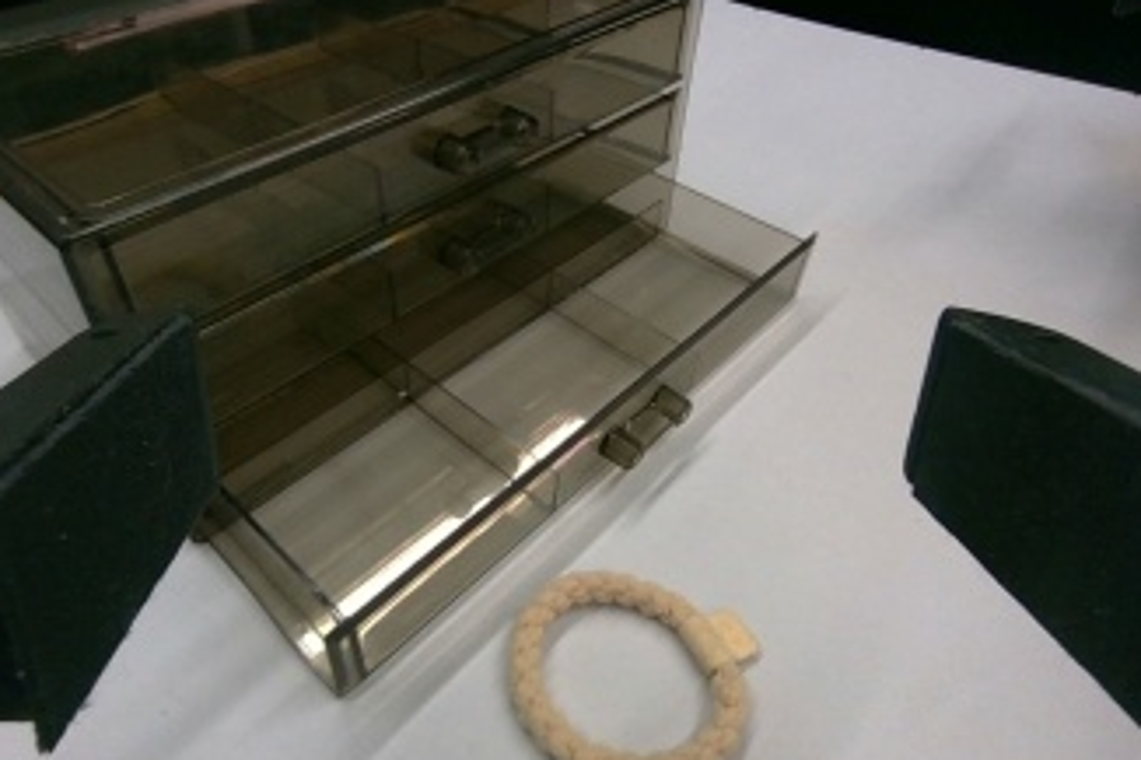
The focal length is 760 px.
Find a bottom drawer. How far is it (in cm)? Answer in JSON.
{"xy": [505, 390], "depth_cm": 26.7}
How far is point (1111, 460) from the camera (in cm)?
6.8
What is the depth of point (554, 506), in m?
0.226
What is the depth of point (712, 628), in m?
0.197
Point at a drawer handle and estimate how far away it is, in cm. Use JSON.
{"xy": [635, 436], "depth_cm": 23.1}
